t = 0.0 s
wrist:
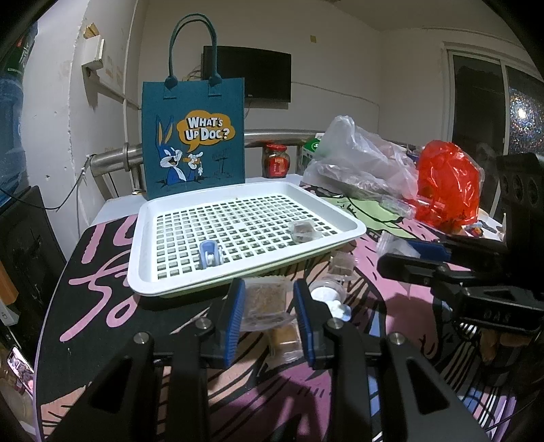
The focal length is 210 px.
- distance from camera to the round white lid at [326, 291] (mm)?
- 219 mm.
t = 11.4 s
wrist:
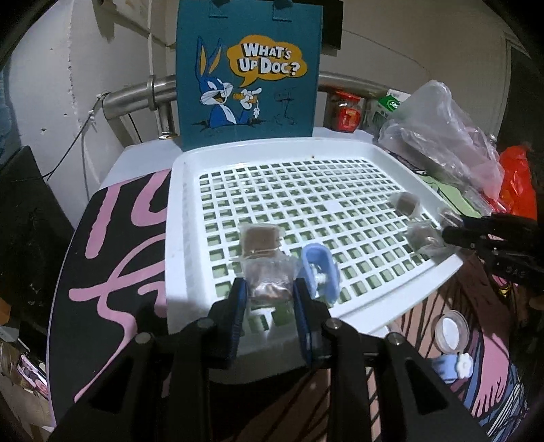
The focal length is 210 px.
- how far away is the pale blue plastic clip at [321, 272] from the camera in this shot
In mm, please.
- 136 mm.
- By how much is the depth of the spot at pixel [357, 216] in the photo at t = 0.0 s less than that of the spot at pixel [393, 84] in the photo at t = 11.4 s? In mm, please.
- 1050 mm.
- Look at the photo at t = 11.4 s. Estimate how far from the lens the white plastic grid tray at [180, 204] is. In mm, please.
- 168 mm.
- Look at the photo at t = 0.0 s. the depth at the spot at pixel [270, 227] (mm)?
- 328 mm.
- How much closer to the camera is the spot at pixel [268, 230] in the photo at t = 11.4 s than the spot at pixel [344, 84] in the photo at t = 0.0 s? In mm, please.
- 1621 mm.
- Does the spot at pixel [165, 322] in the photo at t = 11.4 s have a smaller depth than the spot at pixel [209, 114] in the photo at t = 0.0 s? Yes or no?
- Yes.
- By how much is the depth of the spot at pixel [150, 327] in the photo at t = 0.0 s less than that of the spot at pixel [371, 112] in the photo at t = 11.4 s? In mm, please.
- 294 mm.
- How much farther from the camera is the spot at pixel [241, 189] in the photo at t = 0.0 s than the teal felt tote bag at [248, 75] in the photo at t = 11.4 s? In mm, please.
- 138 mm.
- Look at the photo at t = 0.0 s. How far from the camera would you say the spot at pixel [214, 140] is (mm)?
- 476 mm.
